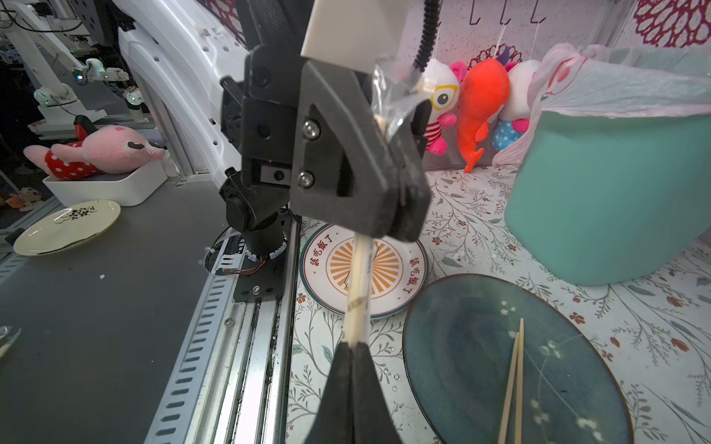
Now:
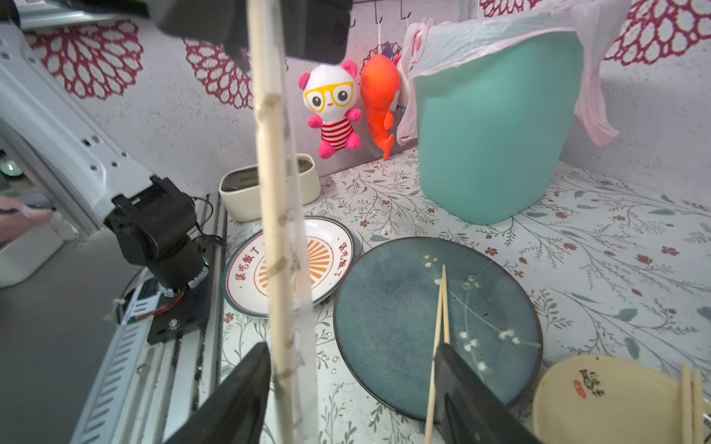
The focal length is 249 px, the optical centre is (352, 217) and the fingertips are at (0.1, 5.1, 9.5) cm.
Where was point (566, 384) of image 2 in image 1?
out of view
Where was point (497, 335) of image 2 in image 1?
[574, 419]
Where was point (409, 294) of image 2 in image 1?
[478, 337]
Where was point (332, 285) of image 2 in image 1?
[402, 302]
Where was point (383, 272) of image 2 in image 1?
[454, 305]
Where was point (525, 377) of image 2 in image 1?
out of view
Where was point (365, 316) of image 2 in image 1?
[432, 346]
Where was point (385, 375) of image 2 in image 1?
[448, 416]
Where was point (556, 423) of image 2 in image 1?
out of view
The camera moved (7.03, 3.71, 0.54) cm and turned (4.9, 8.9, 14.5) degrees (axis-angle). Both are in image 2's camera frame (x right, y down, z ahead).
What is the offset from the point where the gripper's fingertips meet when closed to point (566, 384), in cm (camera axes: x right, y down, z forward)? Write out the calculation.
In image 1: out of view, so can't triangulate
Depth ≈ 21.7 cm
Right of the camera ≈ 18.7 cm
Down from the camera ≈ 13.7 cm
From the fingertips = (right, down, depth) − fingertips = (18.7, 13.7, 21.7) − (0.1, 5.1, 9.5) = (18.6, 8.6, 12.2) cm
Between the fingers? no
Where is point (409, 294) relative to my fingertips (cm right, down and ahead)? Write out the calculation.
In image 1: (478, 337)
Lens distortion: small
Corrected for the turn = (478, 337) rotated by (-4.9, -8.9, -14.5) degrees = (464, 324)
Disparity in x = 464 − 409 = 55 px
Pixels from centre = 464 − 352 = 112 px
Depth = (focal length × move right − pixels from centre × move ahead) ÷ disparity = (249 × 7.03 − 112 × 0.54) ÷ 55 = (1750.47 − 60.48) ÷ 55 = 1689.99 ÷ 55 = 30.7 cm
Right of the camera ≈ 7.0 cm
Down from the camera ≈ 8.8 cm
From the fingertips = (right, down, depth) − fingertips = (7.0, 8.8, 30.7) − (0.1, 5.1, 9.5) = (6.9, 3.7, 21.2) cm
Between the fingers? no
